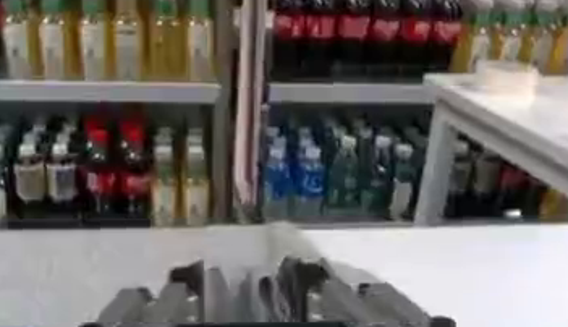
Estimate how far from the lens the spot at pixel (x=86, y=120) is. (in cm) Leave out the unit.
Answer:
119.0
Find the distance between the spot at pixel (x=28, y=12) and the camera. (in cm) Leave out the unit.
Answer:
101.5
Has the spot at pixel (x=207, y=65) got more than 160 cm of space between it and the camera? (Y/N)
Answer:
N.
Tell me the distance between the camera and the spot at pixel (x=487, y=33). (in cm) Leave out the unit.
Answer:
121.3
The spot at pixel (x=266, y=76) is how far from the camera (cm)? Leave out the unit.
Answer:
102.4
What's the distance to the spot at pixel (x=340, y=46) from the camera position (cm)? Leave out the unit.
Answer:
116.8
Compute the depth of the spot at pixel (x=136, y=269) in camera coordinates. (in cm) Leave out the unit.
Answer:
34.5
